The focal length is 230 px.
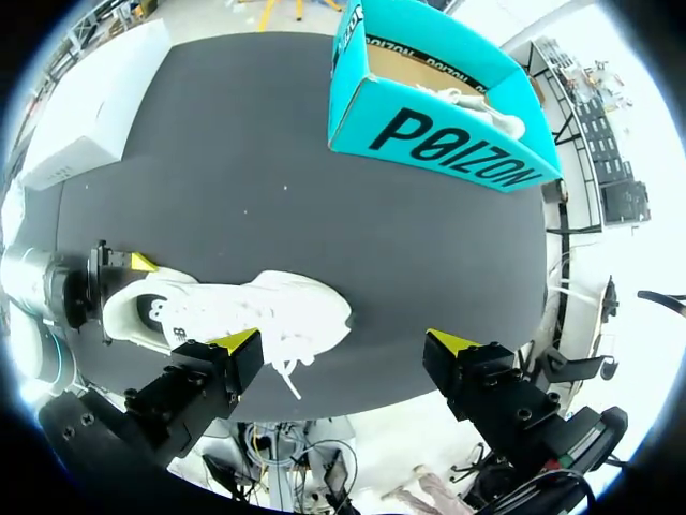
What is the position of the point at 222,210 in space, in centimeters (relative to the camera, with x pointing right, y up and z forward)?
(-15.9, 5.5, 26.2)

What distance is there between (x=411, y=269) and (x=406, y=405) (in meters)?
1.325

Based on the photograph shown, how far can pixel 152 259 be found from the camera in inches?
9.14

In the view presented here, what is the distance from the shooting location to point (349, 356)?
12.01 inches

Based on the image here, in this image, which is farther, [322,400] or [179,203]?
[322,400]

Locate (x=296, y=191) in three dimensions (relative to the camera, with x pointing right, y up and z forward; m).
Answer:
(-0.064, 0.081, 0.288)

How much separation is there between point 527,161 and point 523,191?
0.253 metres

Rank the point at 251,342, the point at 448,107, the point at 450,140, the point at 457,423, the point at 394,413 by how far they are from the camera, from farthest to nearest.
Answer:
the point at 457,423
the point at 394,413
the point at 450,140
the point at 448,107
the point at 251,342

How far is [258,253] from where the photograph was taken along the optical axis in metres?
0.275

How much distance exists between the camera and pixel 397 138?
0.840 feet

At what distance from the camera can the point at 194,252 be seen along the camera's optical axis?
251mm

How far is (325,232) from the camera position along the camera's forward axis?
0.976ft

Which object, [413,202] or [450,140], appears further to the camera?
[413,202]

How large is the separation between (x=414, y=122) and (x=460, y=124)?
0.178 ft

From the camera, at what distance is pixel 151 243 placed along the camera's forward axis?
23.2 centimetres

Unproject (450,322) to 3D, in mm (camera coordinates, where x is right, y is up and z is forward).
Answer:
(185, -121, 354)

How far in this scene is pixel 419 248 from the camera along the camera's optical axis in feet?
1.099

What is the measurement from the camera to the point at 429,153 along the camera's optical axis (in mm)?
287

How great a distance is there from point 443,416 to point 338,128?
6.273ft

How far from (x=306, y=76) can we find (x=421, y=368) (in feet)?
1.744

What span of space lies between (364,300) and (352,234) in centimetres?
9.4

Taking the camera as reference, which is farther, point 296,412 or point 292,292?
point 296,412

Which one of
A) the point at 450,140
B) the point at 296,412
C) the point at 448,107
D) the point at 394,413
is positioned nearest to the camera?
the point at 448,107
